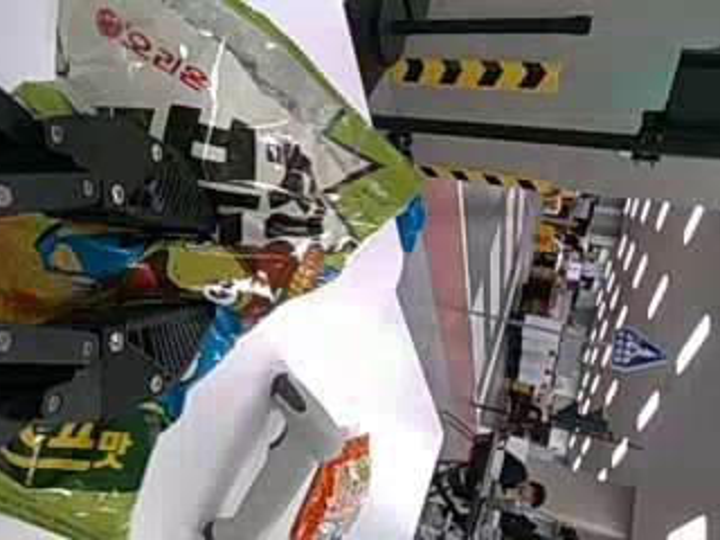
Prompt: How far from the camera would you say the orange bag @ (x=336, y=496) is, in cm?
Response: 60.4

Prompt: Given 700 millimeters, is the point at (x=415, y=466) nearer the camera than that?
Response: no

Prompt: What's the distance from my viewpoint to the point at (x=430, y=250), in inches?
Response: 146.4

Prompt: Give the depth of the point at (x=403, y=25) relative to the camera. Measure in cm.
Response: 215.9

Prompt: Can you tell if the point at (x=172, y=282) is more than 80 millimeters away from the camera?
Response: yes

